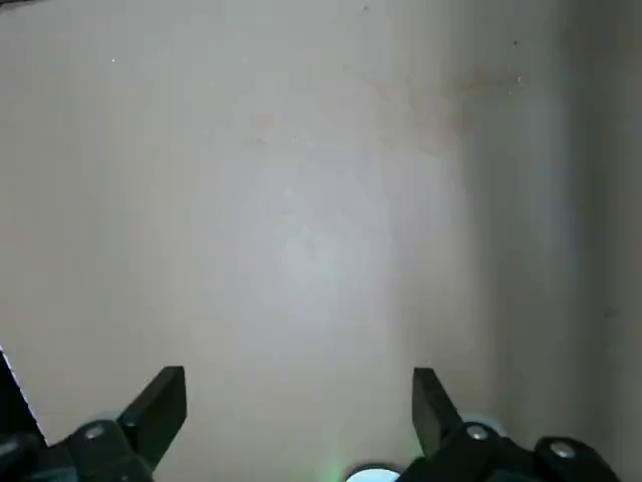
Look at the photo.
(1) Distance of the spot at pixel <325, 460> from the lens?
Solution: approx. 70.7 cm
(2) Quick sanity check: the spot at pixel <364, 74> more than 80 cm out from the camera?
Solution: no
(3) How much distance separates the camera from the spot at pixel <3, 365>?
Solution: approx. 75.0 cm
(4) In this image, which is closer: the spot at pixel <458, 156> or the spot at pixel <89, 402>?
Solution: the spot at pixel <458, 156>
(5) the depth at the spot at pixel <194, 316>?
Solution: approx. 65.9 cm
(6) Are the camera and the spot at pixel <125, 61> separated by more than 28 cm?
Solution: yes
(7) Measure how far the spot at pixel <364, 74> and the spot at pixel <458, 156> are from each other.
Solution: approx. 16.8 cm
